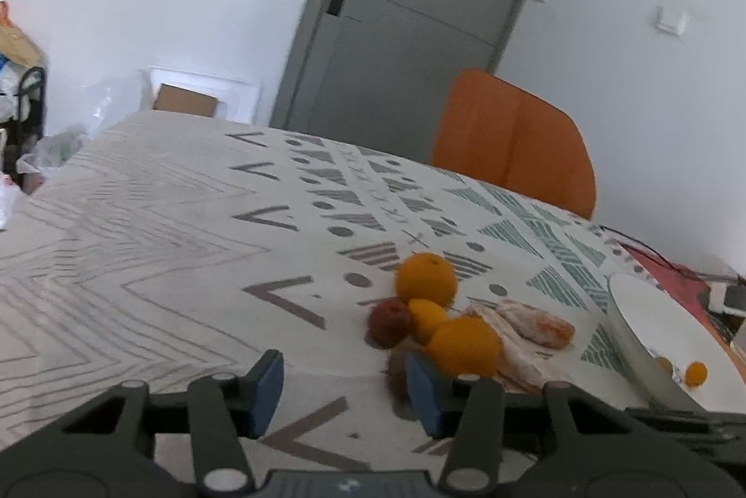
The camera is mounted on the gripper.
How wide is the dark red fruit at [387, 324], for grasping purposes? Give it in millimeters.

That'd be about 27 mm.

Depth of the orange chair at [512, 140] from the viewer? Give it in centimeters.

Its depth is about 84.8 cm.

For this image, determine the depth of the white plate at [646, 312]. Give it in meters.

0.349 m, roughly.

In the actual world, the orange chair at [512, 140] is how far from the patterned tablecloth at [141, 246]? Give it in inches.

33.0 in

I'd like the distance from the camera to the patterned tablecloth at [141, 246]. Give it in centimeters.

Around 21.8 cm.

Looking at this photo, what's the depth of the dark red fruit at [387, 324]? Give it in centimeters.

The camera is 21.9 cm from the dark red fruit at [387, 324].

